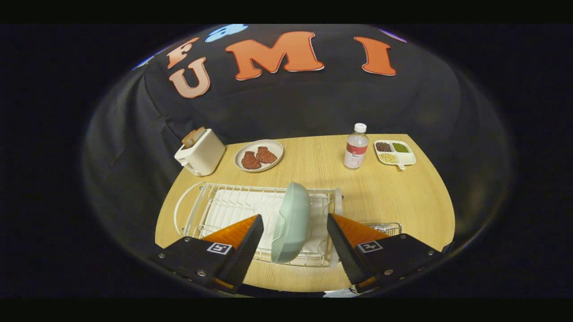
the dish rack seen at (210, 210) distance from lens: 41.2 centimetres
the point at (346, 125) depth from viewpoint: 56.3 centimetres
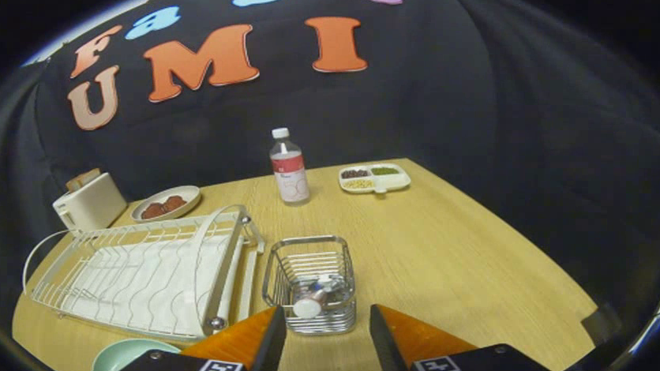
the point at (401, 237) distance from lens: 37.5 centimetres
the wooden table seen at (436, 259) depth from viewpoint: 31.7 centimetres
